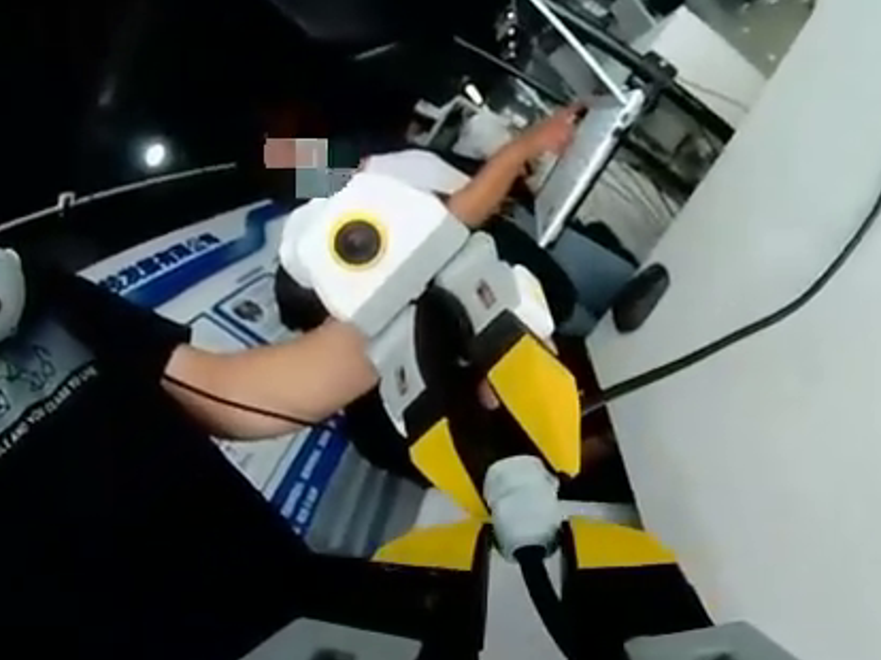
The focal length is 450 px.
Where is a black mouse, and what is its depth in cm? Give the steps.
Pixel: (641, 294)
Opposite edges: (618, 326), (660, 265)
Size in the image = sqrt((660 - 618)^2 + (326 - 265)^2) = 74 px
Actual size ≈ 9.2 cm
Distance = focal length * actual size / size in the image = 450 * 9.2 / 74 = 55.9 cm
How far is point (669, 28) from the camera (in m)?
1.578
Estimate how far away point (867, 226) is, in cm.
26.5
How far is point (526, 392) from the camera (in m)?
0.152
